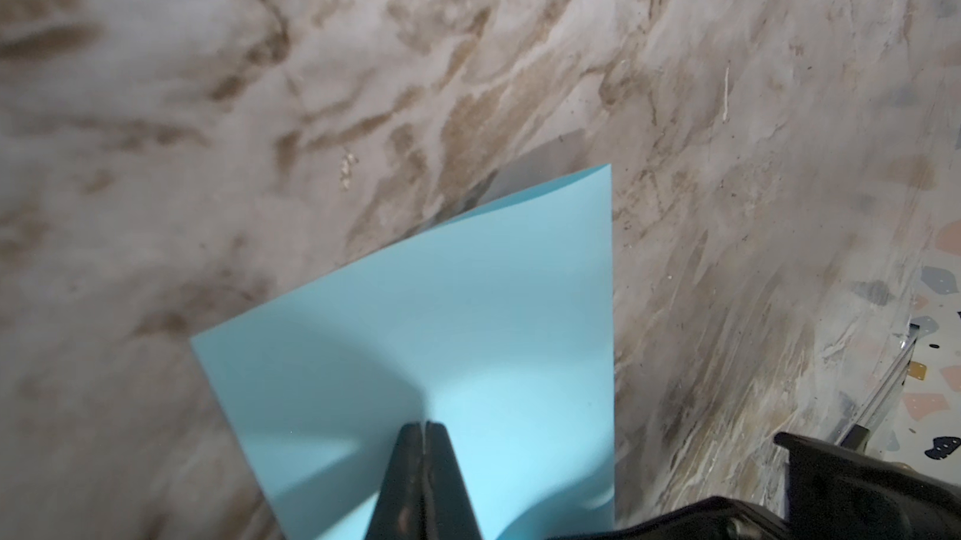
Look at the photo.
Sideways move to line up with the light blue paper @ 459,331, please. Right by 0.4 inches.
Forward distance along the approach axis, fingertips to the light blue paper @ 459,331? ~0.6 inches.
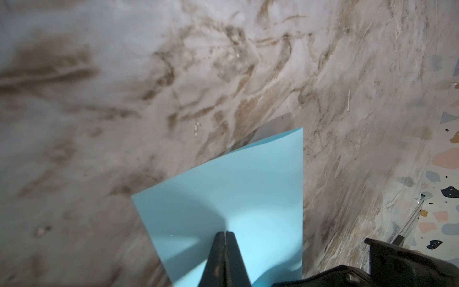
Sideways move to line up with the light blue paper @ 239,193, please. Right by 0.4 inches.
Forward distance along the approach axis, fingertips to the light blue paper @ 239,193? ~0.5 inches.
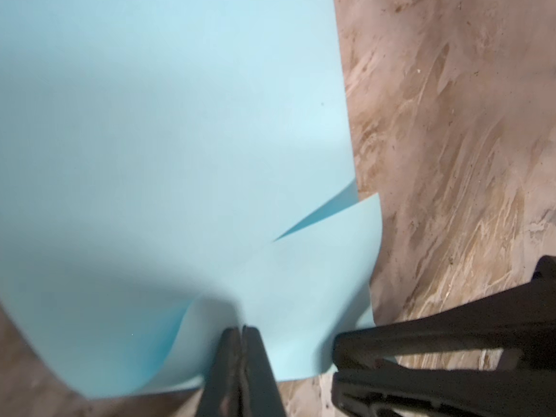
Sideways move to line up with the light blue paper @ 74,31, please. Left by 1.2 inches.
